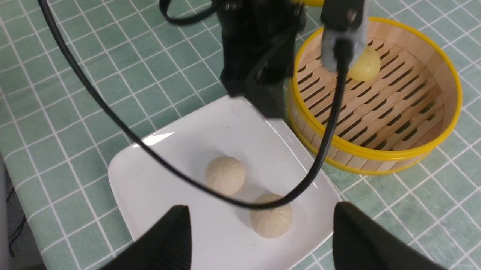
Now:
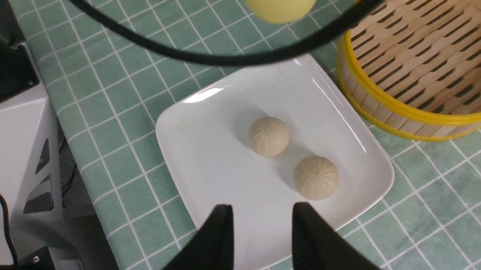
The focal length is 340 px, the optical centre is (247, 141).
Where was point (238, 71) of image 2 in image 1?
[194, 112]
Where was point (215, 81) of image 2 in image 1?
[171, 123]
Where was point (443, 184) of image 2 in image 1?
[390, 216]
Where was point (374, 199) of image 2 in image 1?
[327, 233]
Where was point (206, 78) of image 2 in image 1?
[162, 120]
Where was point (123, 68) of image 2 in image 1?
[76, 111]
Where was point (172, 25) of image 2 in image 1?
[127, 68]
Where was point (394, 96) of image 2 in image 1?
[339, 134]
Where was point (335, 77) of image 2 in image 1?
[287, 117]
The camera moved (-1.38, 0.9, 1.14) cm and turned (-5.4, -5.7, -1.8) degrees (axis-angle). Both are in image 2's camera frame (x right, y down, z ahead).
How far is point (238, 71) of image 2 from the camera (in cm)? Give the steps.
Match in image 1: (194, 112)
Lens distortion: small
With the camera's turn undone = (194, 112) rotated by (5.4, 5.7, 1.8) degrees = (229, 79)
Shift in x = 229 - 238 = -9 px, too small to triangulate
Estimated depth ≈ 47.6 cm
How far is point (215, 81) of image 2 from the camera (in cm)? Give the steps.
Match in image 1: (171, 123)
Lens distortion: small
With the camera's turn undone = (171, 123) rotated by (5.4, 5.7, 1.8) degrees = (206, 89)
Shift in x = 206 - 215 = -9 px, too small to triangulate
Estimated depth ≈ 47.3 cm
